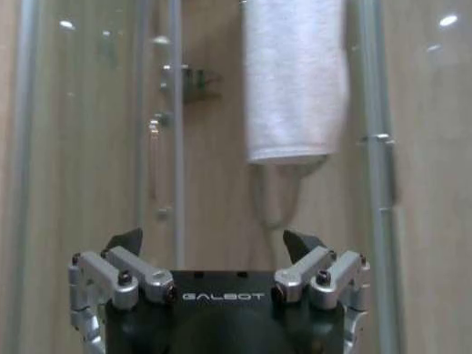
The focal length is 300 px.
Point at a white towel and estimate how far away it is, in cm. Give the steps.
Pixel: (296, 65)
Edges: (245, 40), (343, 40)
Apparent size = 343 - 245 = 98 px
Actual size ≈ 15.3 cm
Depth = focal length × actual size / apparent size = 300 × 15.3 / 98 = 46.8 cm
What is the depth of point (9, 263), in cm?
66.1
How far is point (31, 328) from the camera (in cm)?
63.1
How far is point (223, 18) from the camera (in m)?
1.437
